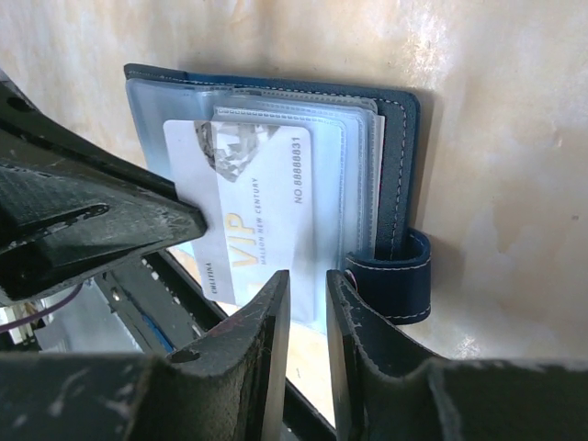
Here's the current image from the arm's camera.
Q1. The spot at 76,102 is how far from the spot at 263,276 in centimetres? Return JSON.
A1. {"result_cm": 28.0}

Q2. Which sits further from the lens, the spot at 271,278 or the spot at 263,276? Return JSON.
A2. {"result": "spot at 263,276"}

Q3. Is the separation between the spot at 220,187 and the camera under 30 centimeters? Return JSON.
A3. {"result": true}

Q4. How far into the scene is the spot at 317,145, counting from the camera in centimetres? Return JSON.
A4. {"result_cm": 13.1}

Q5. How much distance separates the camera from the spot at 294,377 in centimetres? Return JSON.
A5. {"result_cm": 20.9}

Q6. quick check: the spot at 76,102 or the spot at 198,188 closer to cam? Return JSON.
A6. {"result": "spot at 198,188"}

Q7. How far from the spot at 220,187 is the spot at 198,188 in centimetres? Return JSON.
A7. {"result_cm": 0.9}

